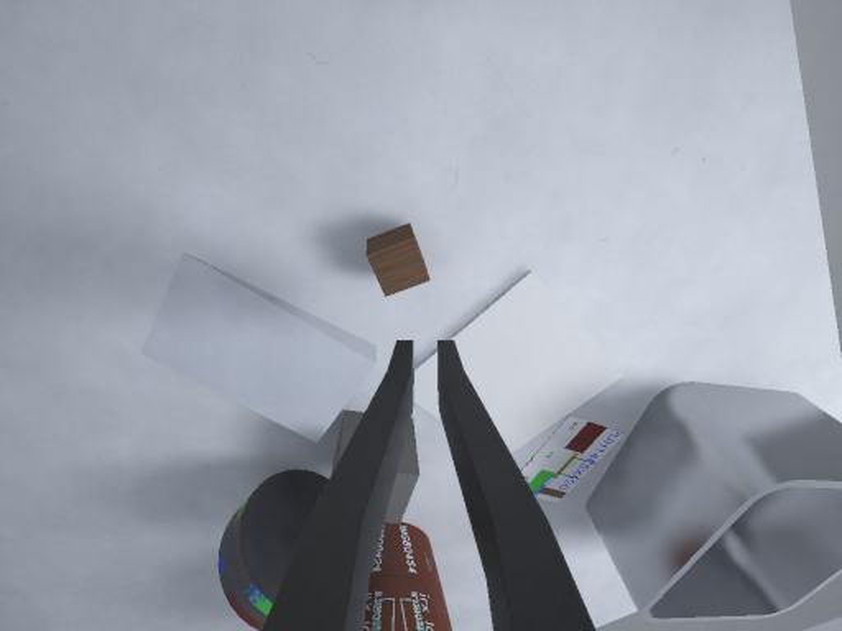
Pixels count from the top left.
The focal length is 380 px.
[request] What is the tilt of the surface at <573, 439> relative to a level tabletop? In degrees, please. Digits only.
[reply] 0
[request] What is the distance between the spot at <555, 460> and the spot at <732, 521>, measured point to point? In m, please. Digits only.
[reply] 0.11
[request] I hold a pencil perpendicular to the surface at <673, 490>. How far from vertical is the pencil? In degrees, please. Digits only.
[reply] 90
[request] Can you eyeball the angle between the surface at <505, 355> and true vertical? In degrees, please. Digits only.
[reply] 90
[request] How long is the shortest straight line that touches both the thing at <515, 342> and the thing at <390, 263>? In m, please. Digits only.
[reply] 0.04
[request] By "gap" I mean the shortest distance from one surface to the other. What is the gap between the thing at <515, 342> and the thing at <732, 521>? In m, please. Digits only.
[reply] 0.04
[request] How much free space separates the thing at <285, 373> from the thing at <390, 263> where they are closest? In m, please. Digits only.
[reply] 0.04
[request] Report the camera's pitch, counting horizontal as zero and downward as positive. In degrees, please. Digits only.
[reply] 60
